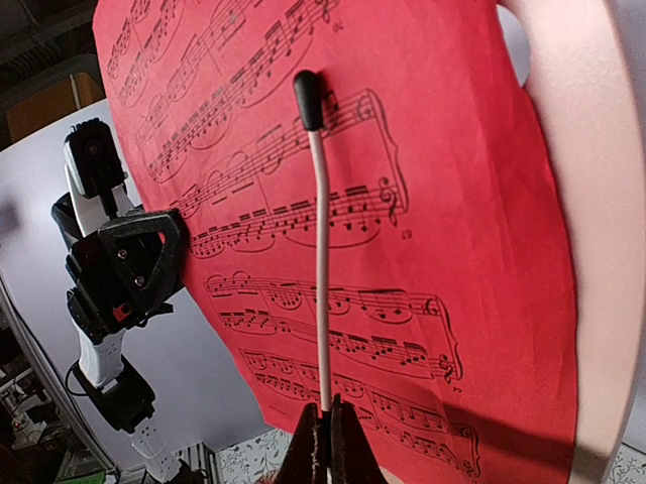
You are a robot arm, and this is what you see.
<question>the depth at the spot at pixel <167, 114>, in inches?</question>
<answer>Approx. 5.1 in.</answer>
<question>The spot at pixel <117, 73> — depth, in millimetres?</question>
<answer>Approx. 149 mm.</answer>
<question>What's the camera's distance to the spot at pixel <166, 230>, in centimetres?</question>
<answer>Approx. 17.4 cm.</answer>
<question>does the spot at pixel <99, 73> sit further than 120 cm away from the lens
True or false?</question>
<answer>True.</answer>
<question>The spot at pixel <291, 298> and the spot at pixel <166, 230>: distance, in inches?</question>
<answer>Approx. 3.6 in.</answer>
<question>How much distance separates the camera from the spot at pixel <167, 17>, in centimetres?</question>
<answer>Approx. 10.1 cm.</answer>
